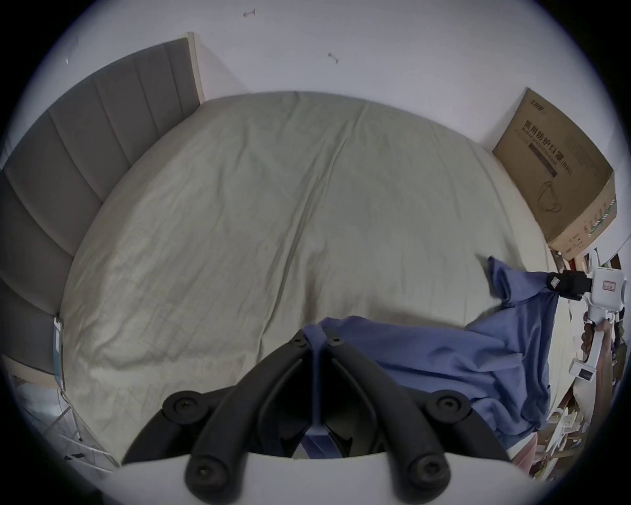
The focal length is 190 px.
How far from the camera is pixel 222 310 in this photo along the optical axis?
188 mm

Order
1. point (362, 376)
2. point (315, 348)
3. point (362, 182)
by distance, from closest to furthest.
point (362, 376) < point (315, 348) < point (362, 182)

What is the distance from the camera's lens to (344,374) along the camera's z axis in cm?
6.7

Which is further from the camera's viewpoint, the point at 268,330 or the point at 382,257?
the point at 382,257

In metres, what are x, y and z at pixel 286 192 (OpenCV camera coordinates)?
(-0.045, -0.093, 0.275)

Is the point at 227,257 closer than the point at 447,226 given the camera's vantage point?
Yes

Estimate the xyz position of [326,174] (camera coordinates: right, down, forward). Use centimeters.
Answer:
(1.8, -13.6, 30.3)

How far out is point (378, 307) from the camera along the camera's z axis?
20.5cm

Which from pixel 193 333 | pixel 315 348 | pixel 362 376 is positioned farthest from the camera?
pixel 193 333

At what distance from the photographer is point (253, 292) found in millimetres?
201

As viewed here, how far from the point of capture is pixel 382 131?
1.387 feet

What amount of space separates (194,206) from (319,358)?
28.8 centimetres

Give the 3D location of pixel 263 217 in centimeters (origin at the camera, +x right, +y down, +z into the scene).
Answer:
(-7.2, -5.0, 25.0)

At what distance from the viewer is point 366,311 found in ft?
0.660

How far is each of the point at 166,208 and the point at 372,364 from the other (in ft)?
1.173

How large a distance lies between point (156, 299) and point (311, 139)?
1.339 feet

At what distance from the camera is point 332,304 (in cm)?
20.2

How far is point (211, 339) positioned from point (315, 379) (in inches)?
5.70

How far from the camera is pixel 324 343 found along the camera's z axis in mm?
89

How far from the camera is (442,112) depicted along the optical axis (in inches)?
21.67

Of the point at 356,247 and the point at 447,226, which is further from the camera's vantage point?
the point at 447,226

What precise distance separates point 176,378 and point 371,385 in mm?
218

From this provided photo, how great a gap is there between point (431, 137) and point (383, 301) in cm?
59.4
